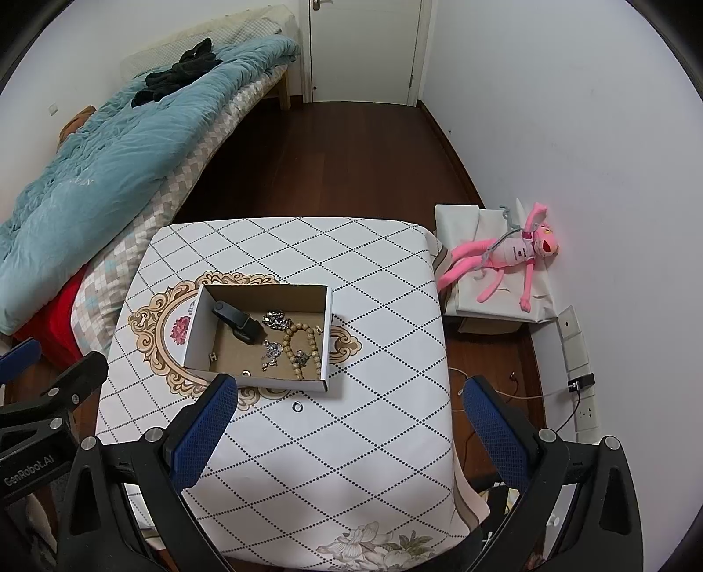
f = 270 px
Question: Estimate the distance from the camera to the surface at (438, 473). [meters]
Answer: 0.29 m

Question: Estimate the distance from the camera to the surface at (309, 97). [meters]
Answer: 1.76 m

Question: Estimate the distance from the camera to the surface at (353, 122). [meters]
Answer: 1.59 m

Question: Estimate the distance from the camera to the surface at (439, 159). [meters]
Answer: 1.39 m

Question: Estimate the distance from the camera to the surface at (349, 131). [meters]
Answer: 1.51 m

